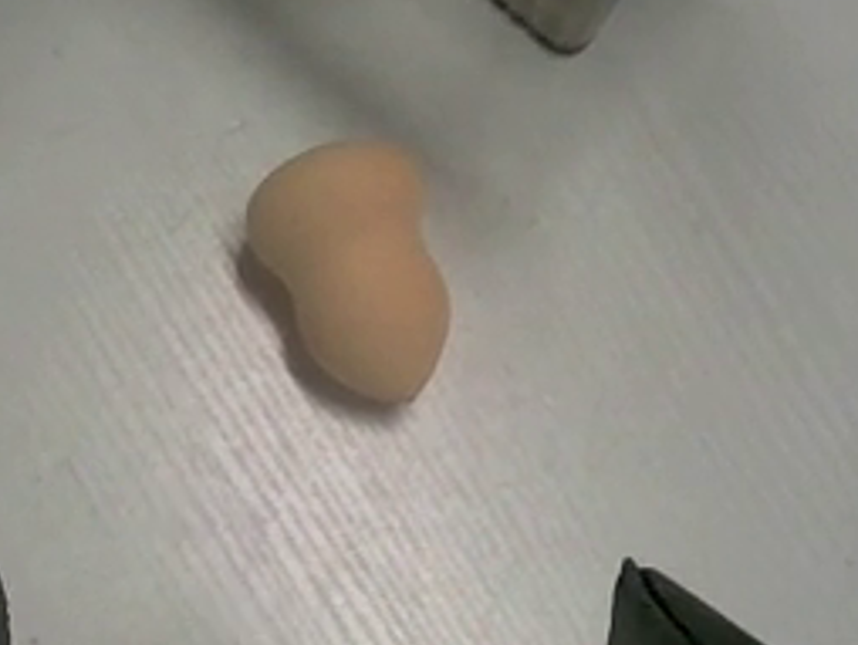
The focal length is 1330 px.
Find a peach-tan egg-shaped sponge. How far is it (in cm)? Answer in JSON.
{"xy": [336, 214], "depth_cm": 27.3}
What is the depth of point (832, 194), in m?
0.33
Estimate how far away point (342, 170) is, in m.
0.27
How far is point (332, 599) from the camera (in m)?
0.29
